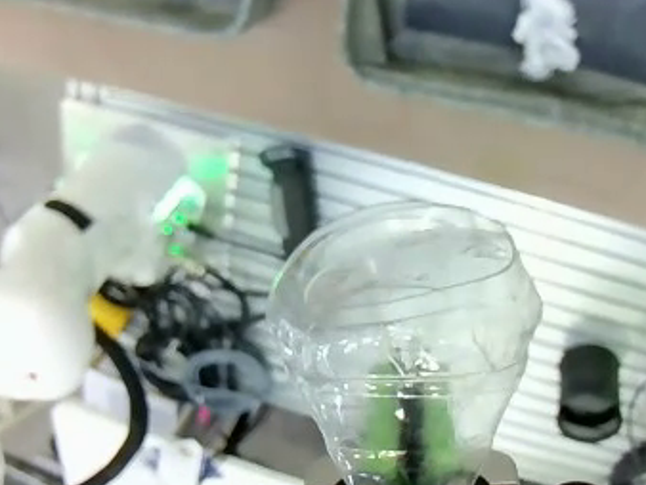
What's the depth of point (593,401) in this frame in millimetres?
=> Roughly 782 millimeters
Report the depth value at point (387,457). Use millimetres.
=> Roughly 109 millimeters
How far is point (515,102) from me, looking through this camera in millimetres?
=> Roughly 491 millimeters
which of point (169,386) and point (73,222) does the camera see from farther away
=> Point (169,386)
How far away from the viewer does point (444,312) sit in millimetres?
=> Roughly 123 millimeters
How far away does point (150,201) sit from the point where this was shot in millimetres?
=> Roughly 800 millimeters
